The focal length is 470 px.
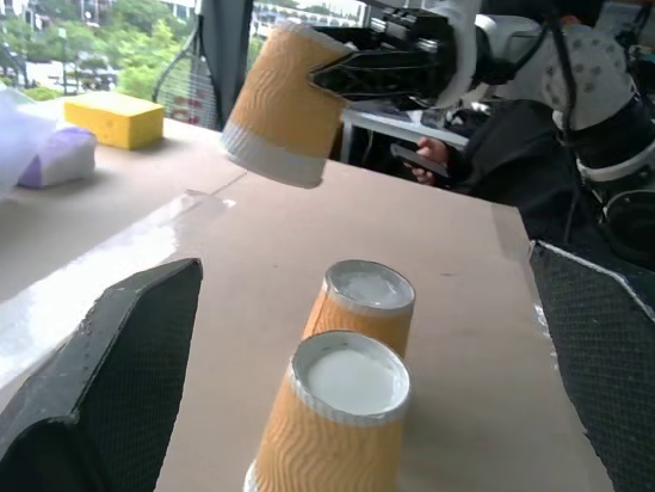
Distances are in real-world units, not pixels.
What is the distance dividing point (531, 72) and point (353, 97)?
14.4cm

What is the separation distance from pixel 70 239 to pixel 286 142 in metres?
0.227

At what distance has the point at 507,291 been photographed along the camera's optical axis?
47.5cm

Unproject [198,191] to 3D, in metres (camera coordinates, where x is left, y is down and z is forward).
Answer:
(0.149, -0.063, 0.547)

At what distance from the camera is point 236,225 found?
484 mm

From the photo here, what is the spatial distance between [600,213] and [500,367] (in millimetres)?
156

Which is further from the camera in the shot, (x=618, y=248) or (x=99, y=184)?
(x=99, y=184)

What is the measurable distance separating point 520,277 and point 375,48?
1.065 feet

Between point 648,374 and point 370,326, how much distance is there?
18.7 cm

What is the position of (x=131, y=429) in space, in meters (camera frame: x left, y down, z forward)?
(0.028, 0.026, 0.066)

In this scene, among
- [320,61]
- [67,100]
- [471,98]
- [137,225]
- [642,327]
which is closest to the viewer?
[642,327]

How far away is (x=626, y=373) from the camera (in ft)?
0.227

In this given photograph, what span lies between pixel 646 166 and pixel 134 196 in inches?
18.47

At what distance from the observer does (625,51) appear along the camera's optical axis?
336mm

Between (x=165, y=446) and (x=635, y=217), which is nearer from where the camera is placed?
(x=165, y=446)

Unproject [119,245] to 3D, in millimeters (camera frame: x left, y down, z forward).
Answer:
(177, -1, 400)

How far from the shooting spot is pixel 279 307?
357mm

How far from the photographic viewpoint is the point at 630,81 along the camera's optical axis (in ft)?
1.100

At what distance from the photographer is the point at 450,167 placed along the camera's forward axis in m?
1.086

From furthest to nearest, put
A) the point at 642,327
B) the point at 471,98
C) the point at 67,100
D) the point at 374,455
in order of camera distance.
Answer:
the point at 67,100 → the point at 471,98 → the point at 374,455 → the point at 642,327

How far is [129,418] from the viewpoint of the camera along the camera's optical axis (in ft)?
0.215

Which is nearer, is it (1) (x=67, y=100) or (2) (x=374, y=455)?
(2) (x=374, y=455)

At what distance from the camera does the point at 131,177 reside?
54.3 centimetres
